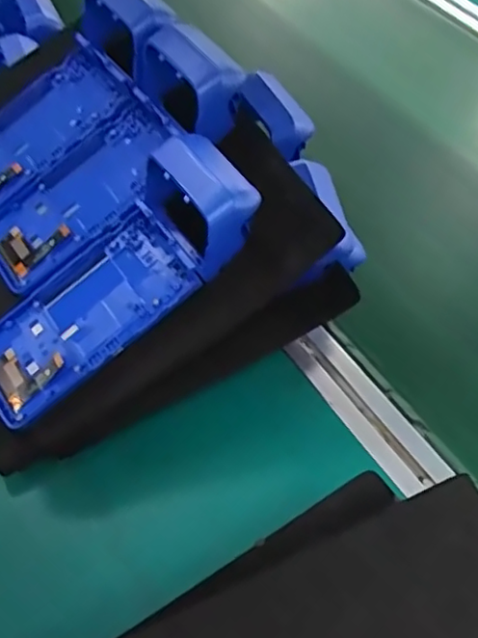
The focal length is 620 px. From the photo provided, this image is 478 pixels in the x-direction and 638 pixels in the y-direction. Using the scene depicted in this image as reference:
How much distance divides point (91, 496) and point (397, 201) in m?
0.732

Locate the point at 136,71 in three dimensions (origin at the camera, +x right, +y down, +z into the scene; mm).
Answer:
(-77, -188, 506)

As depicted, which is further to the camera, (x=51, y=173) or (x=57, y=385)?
(x=51, y=173)

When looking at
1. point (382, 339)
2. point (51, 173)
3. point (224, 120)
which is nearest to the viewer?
point (224, 120)

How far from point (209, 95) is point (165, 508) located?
0.292 m

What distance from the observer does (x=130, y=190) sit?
48.3 cm

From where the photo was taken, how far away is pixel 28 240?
50.0 cm

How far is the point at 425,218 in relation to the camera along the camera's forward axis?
3.364ft

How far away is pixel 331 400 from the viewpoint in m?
0.485

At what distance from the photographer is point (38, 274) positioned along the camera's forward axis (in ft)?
1.561

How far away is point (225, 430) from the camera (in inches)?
18.06

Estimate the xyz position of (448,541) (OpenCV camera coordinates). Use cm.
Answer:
(8.7, 9.2, 24.7)

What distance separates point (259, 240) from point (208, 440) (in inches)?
5.93

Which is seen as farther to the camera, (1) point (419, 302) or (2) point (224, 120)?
(1) point (419, 302)

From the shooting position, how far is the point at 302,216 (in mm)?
432

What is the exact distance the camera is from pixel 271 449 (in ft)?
1.481

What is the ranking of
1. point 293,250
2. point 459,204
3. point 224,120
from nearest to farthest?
point 293,250 < point 224,120 < point 459,204

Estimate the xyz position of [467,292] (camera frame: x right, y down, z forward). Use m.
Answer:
(0.401, -0.046, 1.074)

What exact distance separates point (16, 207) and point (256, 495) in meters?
0.296

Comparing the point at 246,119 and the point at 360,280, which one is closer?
the point at 246,119

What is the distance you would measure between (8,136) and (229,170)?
240mm

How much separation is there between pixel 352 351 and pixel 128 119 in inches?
10.11

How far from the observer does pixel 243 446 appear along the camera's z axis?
0.453 metres
